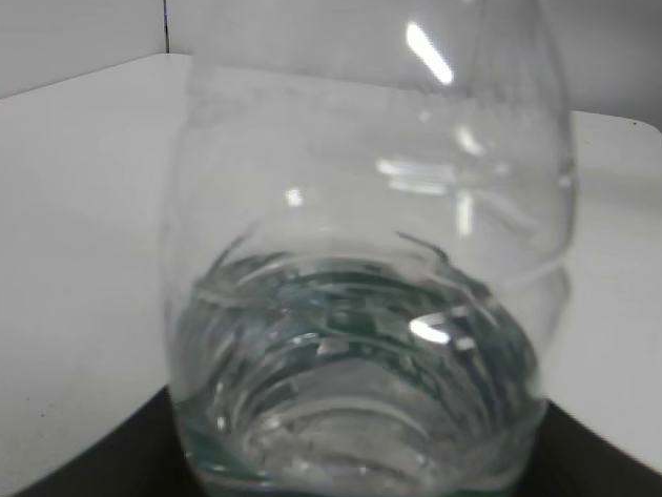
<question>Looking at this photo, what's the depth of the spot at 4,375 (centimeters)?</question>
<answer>19.0 cm</answer>
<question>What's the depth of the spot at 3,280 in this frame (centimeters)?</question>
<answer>23.6 cm</answer>
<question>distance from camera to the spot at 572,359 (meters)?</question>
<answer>0.225 m</answer>
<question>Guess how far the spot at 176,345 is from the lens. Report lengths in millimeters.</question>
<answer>211 mm</answer>
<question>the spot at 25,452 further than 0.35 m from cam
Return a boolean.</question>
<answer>False</answer>
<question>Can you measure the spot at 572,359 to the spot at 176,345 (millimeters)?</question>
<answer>167 mm</answer>
